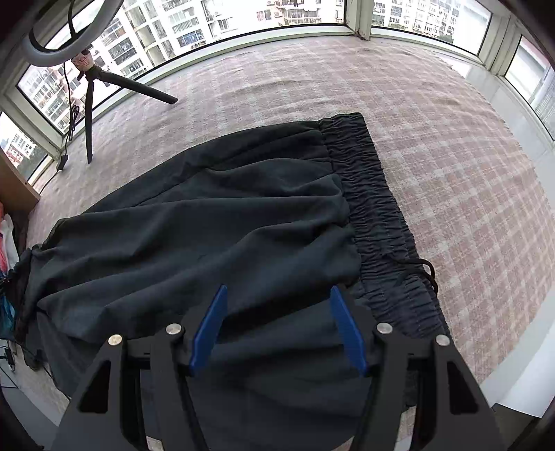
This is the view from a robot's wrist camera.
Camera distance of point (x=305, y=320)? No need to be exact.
0.15 meters
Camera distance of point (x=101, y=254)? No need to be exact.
0.19 meters
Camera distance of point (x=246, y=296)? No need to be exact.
0.15 meters
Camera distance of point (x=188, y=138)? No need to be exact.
0.26 meters
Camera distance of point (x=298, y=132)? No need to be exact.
0.21 meters
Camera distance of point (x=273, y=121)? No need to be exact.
0.25 meters
